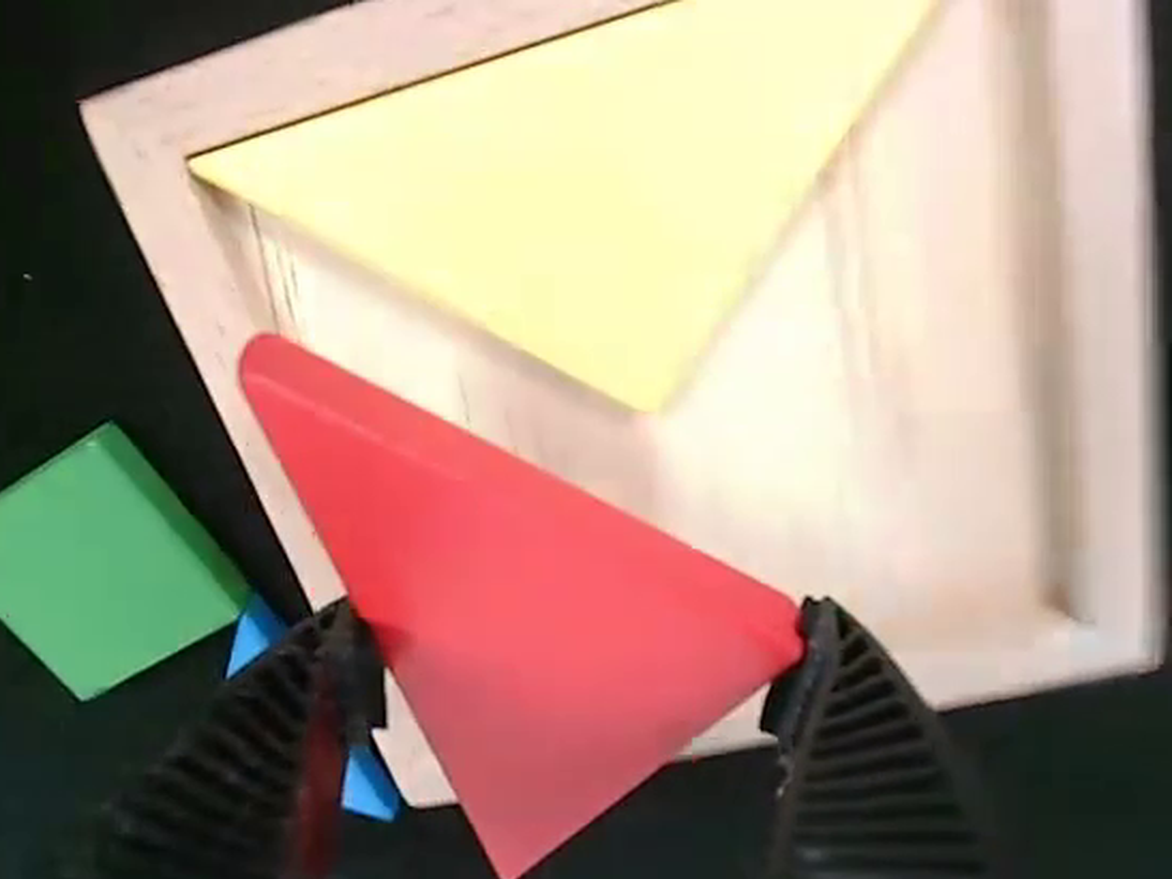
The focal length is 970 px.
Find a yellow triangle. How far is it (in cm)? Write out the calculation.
Pixel: (583, 191)
Edges: (549, 43), (665, 400)
Span in pixels = √((665 − 549)² + (400 − 43)²) = 375 px
True span ≈ 5.0 cm
Distance from the camera = focal length × true span / span in pixels = 970 × 5.0 / 375 = 12.9 cm
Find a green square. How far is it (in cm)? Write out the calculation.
Pixel: (84, 556)
Edges: (19, 481), (166, 655)
Span in pixels = √((166 − 19)² + (655 − 481)²) = 228 px
True span ≈ 3.5 cm
Distance from the camera = focal length × true span / span in pixels = 970 × 3.5 / 228 = 14.9 cm
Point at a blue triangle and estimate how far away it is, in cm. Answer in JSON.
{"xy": [369, 792], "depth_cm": 17.1}
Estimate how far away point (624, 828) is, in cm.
18.8
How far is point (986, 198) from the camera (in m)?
0.130
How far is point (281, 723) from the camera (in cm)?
10.4
